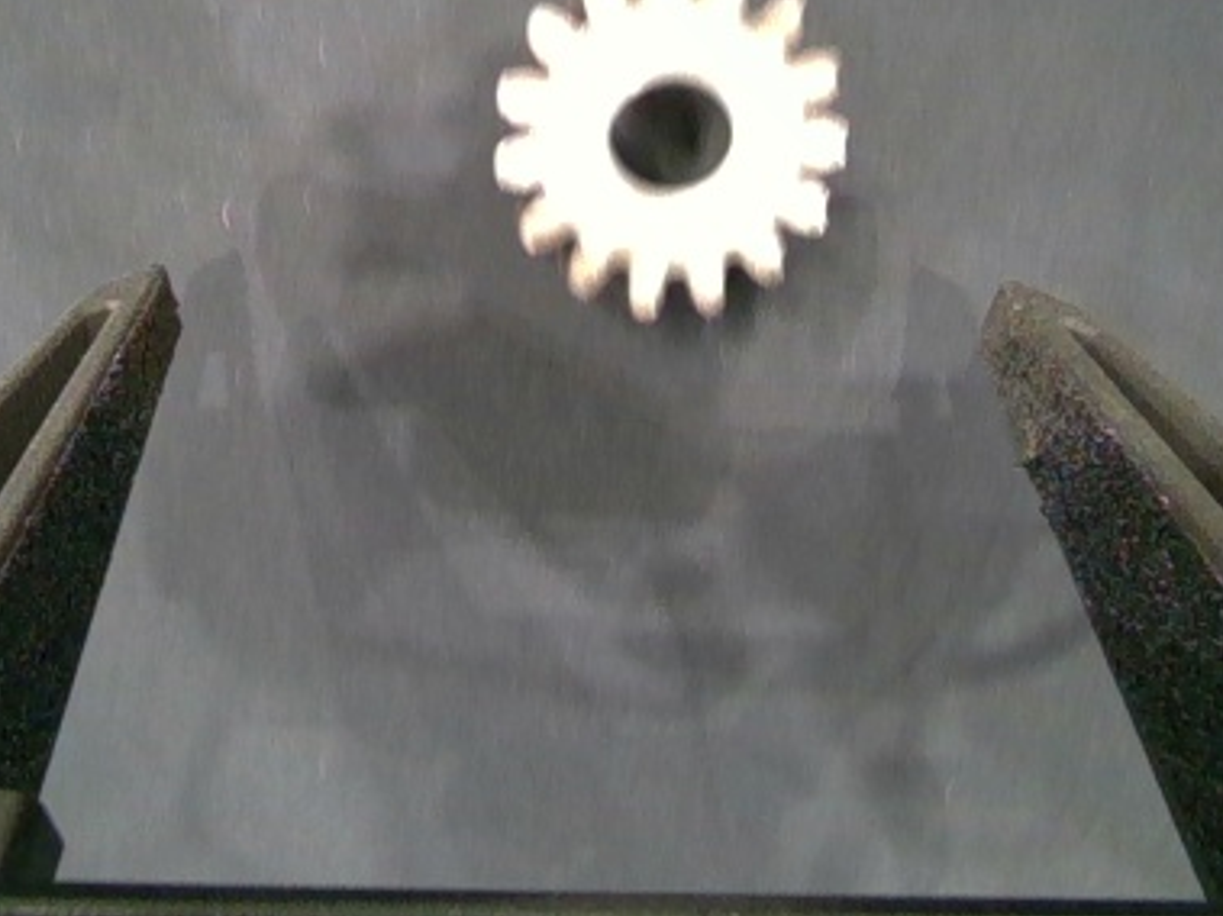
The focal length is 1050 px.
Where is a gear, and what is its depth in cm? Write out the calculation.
Position in the image: (669, 156)
Opposite edges: (516, 192), (837, 64)
Size in the image = sqrt((837 - 516)^2 + (192 - 64)^2) = 346 px
Real size ≈ 4.2 cm
Distance = focal length * real size / size in the image = 1050 * 4.2 / 346 = 12.7 cm
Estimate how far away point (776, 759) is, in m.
0.17
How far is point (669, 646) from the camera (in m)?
0.16
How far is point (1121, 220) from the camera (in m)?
0.15
